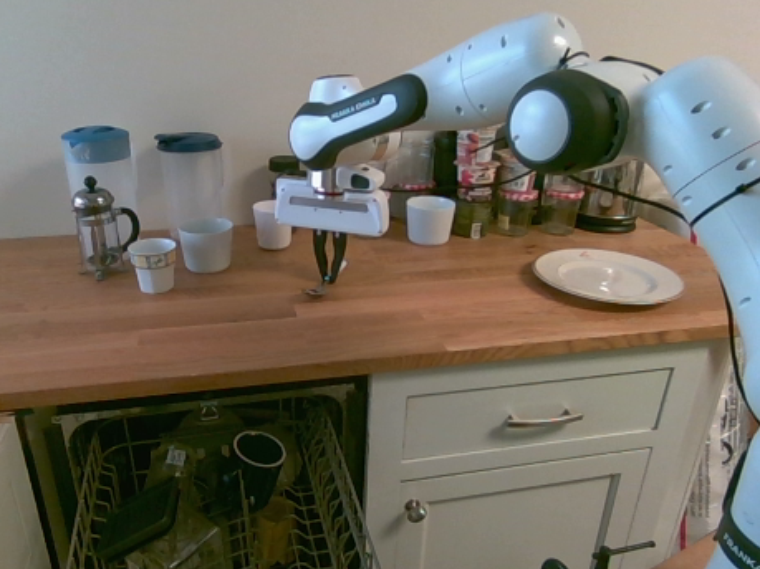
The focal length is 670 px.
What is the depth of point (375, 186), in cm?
107.1
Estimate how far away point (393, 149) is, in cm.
101.1
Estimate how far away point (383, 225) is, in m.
1.103
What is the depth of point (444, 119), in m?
0.822
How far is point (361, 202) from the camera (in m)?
1.105
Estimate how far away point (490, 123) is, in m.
0.814
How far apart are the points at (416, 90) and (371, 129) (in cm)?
8.2
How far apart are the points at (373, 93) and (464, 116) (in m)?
0.122
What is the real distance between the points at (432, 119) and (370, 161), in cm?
19.5
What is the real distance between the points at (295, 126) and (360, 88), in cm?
14.3
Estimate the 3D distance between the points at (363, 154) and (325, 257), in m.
0.241
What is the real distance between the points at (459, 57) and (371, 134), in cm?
14.6
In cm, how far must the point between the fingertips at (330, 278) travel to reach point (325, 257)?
4.5
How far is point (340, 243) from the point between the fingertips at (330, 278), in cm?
7.5
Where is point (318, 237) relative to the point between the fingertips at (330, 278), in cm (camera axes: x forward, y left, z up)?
-3.4, 2.1, 7.1
